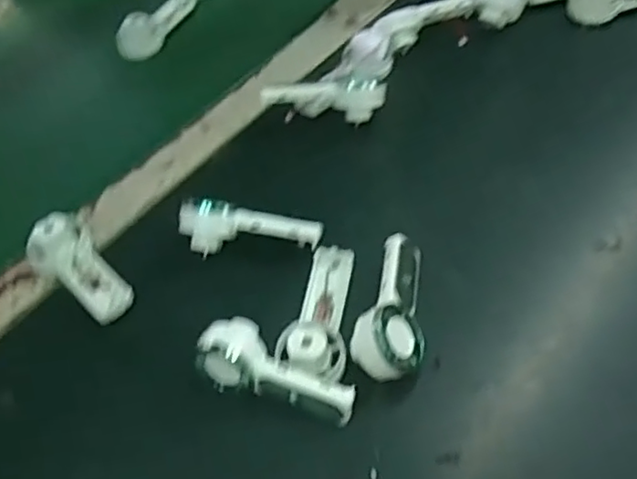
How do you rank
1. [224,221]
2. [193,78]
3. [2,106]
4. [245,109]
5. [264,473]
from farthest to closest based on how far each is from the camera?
[193,78], [2,106], [245,109], [224,221], [264,473]

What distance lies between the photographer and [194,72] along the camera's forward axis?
0.765m

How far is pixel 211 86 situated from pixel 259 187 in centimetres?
34.3

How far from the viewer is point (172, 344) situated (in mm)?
406

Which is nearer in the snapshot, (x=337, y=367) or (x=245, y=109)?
(x=337, y=367)

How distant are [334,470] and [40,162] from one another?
0.511 metres

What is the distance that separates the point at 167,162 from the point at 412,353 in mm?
247

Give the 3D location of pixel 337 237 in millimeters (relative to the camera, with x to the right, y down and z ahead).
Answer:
(13, -2, 466)

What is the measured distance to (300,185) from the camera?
0.481m

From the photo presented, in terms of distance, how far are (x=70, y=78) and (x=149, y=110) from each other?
0.301ft

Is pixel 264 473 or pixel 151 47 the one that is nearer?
pixel 264 473

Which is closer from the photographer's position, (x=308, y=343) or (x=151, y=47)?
(x=308, y=343)

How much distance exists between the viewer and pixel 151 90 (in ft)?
2.495

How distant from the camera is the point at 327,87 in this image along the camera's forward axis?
482 millimetres

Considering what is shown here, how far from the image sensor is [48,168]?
0.701 m

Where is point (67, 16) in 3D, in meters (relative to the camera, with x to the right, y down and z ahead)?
(-0.291, -0.257, 0.752)

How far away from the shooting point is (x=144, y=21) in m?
0.587

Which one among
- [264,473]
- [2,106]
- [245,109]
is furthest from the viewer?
[2,106]

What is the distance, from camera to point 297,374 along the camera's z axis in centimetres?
35.2

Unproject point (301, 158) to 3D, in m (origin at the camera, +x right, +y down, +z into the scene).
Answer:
(-0.013, -0.061, 0.489)

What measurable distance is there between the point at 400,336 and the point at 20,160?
1.656 feet

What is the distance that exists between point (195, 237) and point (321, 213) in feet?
0.321

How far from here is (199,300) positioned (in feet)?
1.384
